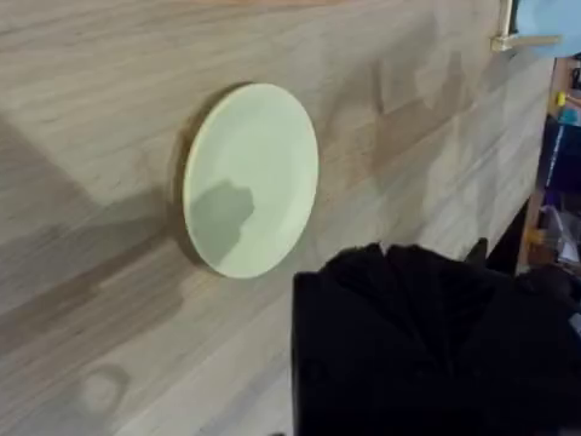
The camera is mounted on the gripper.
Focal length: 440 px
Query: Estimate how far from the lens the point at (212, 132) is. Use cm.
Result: approximately 22.9 centimetres
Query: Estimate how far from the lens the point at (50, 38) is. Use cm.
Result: approximately 16.5 centimetres
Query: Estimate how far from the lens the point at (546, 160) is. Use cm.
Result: approximately 208.4 centimetres
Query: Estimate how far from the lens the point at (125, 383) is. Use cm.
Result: approximately 22.4 centimetres
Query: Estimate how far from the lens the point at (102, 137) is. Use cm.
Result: approximately 18.9 centimetres
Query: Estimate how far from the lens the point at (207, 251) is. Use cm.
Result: approximately 24.6 centimetres
